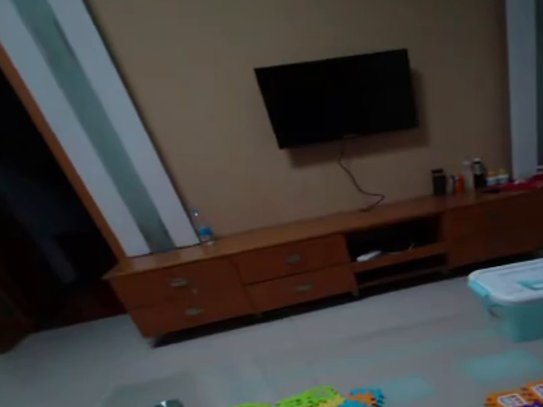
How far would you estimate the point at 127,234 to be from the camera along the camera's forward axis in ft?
7.516

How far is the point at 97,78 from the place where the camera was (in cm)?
206.8

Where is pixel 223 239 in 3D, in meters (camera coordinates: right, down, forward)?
(-0.249, 0.255, 2.322)

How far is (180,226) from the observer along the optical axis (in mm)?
2280

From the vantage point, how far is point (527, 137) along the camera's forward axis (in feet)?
8.025

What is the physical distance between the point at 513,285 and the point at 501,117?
7.239ft

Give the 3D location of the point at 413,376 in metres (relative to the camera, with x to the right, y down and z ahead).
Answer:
(0.374, 0.599, 0.983)

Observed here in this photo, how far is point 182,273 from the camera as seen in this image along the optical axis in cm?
192.7

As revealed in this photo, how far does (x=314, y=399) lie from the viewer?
1.824 feet

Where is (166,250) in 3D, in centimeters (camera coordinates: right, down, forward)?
(-54.3, 33.0, 233.2)

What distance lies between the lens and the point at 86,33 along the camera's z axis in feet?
6.773

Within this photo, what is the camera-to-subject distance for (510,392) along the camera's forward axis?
471 mm

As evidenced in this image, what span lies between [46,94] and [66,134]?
0.182 m

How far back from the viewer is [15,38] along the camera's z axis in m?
1.983
